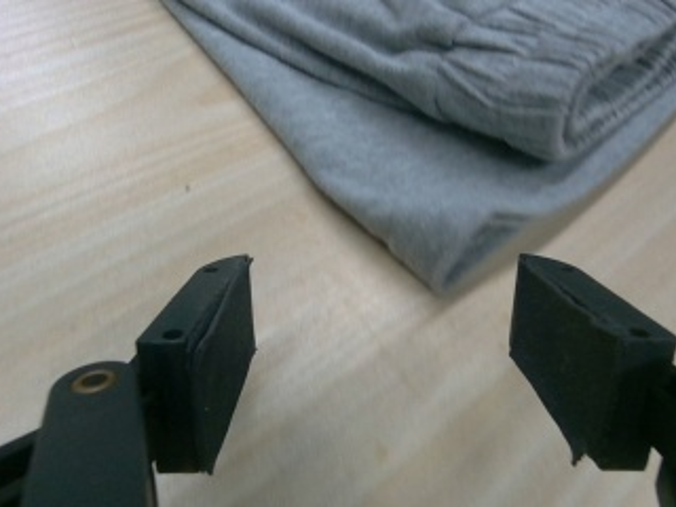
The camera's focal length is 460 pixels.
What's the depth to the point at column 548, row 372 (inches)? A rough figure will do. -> 3 in, roughly.
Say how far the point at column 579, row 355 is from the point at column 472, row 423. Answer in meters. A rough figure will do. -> approx 0.05 m
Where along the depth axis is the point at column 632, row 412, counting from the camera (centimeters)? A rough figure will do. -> Roughly 7 cm.
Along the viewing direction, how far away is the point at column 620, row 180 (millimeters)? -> Roughly 174 mm from the viewpoint.
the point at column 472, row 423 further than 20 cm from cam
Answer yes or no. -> No.
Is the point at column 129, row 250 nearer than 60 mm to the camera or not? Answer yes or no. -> No.
